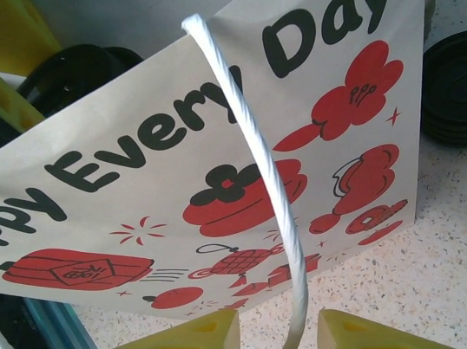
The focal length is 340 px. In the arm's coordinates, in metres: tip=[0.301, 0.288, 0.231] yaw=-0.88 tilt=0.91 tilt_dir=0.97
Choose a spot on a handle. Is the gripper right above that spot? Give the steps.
Handle: pixel (279, 205)
Going straight down, the gripper lands at: (278, 326)
Error right in the picture ≈ 0.008 m
Error up in the picture ≈ 0.026 m
Picture right, in the arm's axes = (cos(yaw), sin(yaw)) = (cos(-0.88), sin(-0.88)) = (0.637, -0.771)
Picture up, in the arm's axes = (-sin(yaw), cos(yaw)) = (0.771, 0.637)
Move = error right · picture right + error up · picture up = 0.008 · (0.637, -0.771) + 0.026 · (0.771, 0.637) = (0.025, 0.010) m
Goal = tip + move = (0.301, 0.288) + (0.025, 0.010) = (0.326, 0.298) m
Distance to move = √(0.025² + 0.010²) = 0.027 m
Lined up (within 0.02 m)? 0.027 ≥ 0.02, so no
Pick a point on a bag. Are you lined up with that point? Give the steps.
Bag: pixel (358, 162)
Going straight down, the gripper lands at: (278, 326)
Error right in the picture ≈ 0.022 m
Error up in the picture ≈ 0.079 m
Picture right, in the arm's axes = (cos(yaw), sin(yaw)) = (cos(-0.88), sin(-0.88)) = (0.637, -0.771)
Picture up, in the arm's axes = (-sin(yaw), cos(yaw)) = (0.771, 0.637)
Move = error right · picture right + error up · picture up = 0.022 · (0.637, -0.771) + 0.079 · (0.771, 0.637) = (0.075, 0.033) m
Goal = tip + move = (0.301, 0.288) + (0.075, 0.033) = (0.376, 0.321) m
Distance to move = √(0.075² + 0.033²) = 0.082 m
Lined up (within 0.02 m)? 0.082 ≥ 0.02, so no
